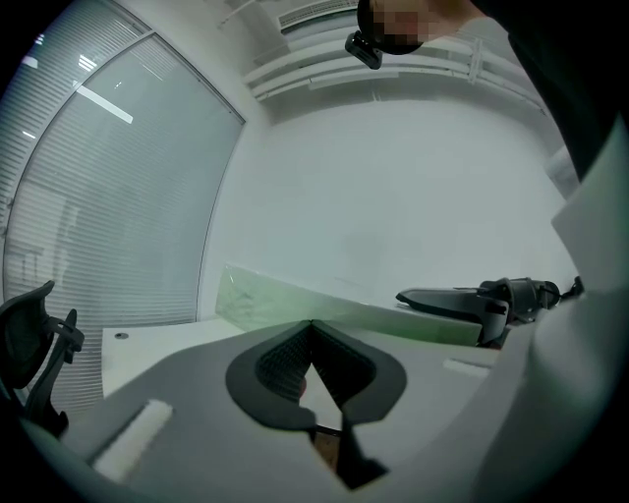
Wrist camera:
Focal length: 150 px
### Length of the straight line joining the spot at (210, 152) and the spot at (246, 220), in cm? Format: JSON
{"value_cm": 58.0}

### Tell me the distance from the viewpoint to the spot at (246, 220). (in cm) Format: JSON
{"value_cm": 114.1}

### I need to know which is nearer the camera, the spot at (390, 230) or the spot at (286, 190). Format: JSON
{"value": "spot at (390, 230)"}

